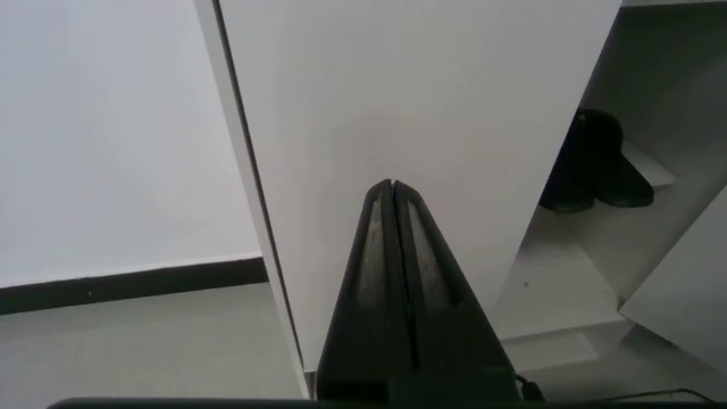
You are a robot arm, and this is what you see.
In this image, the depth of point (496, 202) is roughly 0.313 m.
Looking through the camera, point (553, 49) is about 0.227 m away.
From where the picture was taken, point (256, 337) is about 0.693 m away.
